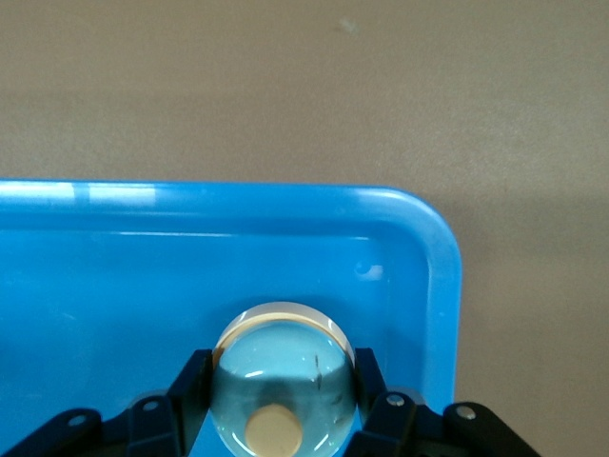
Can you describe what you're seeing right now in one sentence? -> Two black gripper fingers are on either side of a round, shiny, see-through object with a pale rim, above a blue tray on a brownish surface.
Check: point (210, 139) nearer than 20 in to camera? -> Yes.
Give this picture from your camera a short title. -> Gripper Over a Tray
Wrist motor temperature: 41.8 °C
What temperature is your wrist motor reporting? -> My wrist motor is reporting 41.8 °C.
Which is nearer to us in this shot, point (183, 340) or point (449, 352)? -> Point (449, 352).
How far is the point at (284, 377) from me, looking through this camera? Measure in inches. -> About 5.2 in.
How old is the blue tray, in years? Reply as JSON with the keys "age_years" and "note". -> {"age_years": null, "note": "The tray's age can't be told from the photo."}
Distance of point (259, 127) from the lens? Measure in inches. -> About 7.0 in.
